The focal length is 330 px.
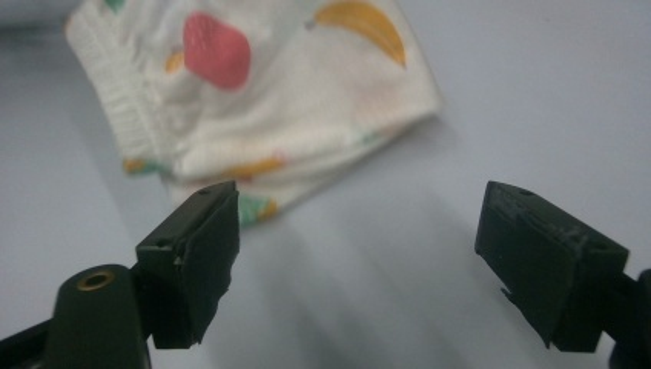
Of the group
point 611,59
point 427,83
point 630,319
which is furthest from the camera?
point 611,59

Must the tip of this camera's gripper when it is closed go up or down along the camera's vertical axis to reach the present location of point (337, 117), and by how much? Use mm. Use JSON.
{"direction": "up", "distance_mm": 38}

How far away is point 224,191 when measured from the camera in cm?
8.9

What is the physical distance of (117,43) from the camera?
5.64 inches

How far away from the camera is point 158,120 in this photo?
5.72 inches

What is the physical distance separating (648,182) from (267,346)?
18.6 centimetres

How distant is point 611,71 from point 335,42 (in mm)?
172

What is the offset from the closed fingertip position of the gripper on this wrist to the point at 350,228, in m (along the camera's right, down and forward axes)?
(0.003, 0.013, 0.035)

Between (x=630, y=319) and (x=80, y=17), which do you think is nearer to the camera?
(x=630, y=319)

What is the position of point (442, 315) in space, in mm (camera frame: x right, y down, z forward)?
(44, 50, 125)

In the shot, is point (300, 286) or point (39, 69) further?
point (39, 69)

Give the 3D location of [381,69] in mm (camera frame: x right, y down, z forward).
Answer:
(28, -57, 166)

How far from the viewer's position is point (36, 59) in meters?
0.23

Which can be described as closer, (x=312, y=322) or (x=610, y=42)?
(x=312, y=322)

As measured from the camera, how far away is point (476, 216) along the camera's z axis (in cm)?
14.9

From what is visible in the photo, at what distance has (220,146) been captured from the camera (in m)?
0.15

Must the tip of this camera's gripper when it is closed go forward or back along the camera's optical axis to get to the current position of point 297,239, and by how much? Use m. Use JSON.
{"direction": "forward", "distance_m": 0.033}

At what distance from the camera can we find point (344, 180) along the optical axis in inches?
6.35

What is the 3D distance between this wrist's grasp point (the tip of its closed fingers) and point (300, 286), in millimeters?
44

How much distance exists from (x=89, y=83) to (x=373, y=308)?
21.6 centimetres

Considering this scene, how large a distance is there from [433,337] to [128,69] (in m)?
0.17

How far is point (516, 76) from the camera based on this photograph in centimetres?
20.1

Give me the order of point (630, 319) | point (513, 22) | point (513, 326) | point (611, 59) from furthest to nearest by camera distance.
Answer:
1. point (513, 22)
2. point (611, 59)
3. point (513, 326)
4. point (630, 319)

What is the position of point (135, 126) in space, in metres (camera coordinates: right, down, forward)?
(-0.082, -0.025, 0.144)

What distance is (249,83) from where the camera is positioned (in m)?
0.15

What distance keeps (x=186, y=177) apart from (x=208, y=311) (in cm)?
8.4

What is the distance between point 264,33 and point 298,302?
0.391 feet
